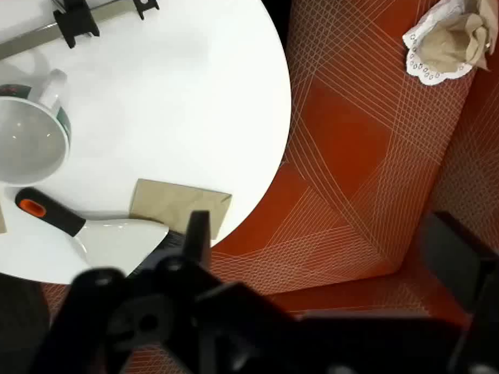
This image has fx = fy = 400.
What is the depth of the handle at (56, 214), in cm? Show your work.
Actual span ~ 10.4 cm
Edges: (17, 193), (81, 228)
Apparent span = sqrt((81 - 17)**2 + (228 - 193)**2) = 73 px
Distance from the camera = focal length * actual span / apparent span = 400 * 10.4 / 73 = 57.0 cm
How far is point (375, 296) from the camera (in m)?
1.353
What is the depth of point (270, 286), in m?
1.296
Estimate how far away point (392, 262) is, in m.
1.386
